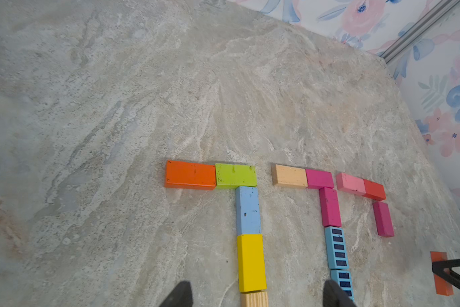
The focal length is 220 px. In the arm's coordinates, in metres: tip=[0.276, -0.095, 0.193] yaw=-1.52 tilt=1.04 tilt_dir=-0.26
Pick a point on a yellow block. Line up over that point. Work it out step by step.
Yellow block: at (248, 242)
Where the gripper would land: (178, 291)
Error right in the image ≈ 0.076 m
Error up in the image ≈ 0.050 m
Image right, in the arm's axes = (cos(yaw), sin(yaw)) = (cos(-1.52), sin(-1.52)) = (0.051, -0.999)
Image up, in the arm's axes = (-sin(yaw), cos(yaw)) = (0.999, 0.051)
Move = error right × image right + error up × image up = 0.076 × (0.051, -0.999) + 0.050 × (0.999, 0.051) = (0.054, -0.073) m
Goal = tip + move = (0.276, -0.095) + (0.054, -0.073) = (0.330, -0.168) m
Distance to move = √(0.054² + (-0.073)²) = 0.091 m
Lined up before the move (within 0.02 m)? 0.091 ≥ 0.02, so no
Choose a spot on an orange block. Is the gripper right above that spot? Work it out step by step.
Orange block: at (186, 175)
Where the gripper would land: (178, 291)
Error right in the image ≈ -0.012 m, ignoring height (the point only appears right of the landing spot because of the viewpoint)
Error up in the image ≈ 0.118 m
Image right, in the arm's axes = (cos(yaw), sin(yaw)) = (cos(-1.52), sin(-1.52)) = (0.051, -0.999)
Image up, in the arm's axes = (-sin(yaw), cos(yaw)) = (0.999, 0.051)
Move = error right × image right + error up × image up = -0.012 × (0.051, -0.999) + 0.118 × (0.999, 0.051) = (0.117, 0.018) m
Goal = tip + move = (0.276, -0.095) + (0.117, 0.018) = (0.393, -0.077) m
Distance to move = √(0.117² + 0.018²) = 0.118 m
Lined up (within 0.02 m)? 0.118 ≥ 0.02, so no
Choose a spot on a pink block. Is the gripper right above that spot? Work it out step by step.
Pink block: at (331, 217)
Where the gripper would land: (178, 291)
Error right in the image ≈ 0.223 m
Error up in the image ≈ 0.098 m
Image right, in the arm's axes = (cos(yaw), sin(yaw)) = (cos(-1.52), sin(-1.52)) = (0.051, -0.999)
Image up, in the arm's axes = (-sin(yaw), cos(yaw)) = (0.999, 0.051)
Move = error right × image right + error up × image up = 0.223 × (0.051, -0.999) + 0.098 × (0.999, 0.051) = (0.109, -0.218) m
Goal = tip + move = (0.276, -0.095) + (0.109, -0.218) = (0.385, -0.313) m
Distance to move = √(0.109² + (-0.218)²) = 0.244 m
Lined up (within 0.02 m)? 0.244 ≥ 0.02, so no
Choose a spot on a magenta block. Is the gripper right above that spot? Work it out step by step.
Magenta block: at (380, 207)
Where the gripper would land: (178, 291)
Error right in the image ≈ 0.360 m
Error up in the image ≈ 0.133 m
Image right, in the arm's axes = (cos(yaw), sin(yaw)) = (cos(-1.52), sin(-1.52)) = (0.051, -0.999)
Image up, in the arm's axes = (-sin(yaw), cos(yaw)) = (0.999, 0.051)
Move = error right × image right + error up × image up = 0.360 × (0.051, -0.999) + 0.133 × (0.999, 0.051) = (0.151, -0.353) m
Goal = tip + move = (0.276, -0.095) + (0.151, -0.353) = (0.427, -0.448) m
Distance to move = √(0.151² + (-0.353)²) = 0.384 m
Lined up (within 0.02 m)? 0.384 ≥ 0.02, so no
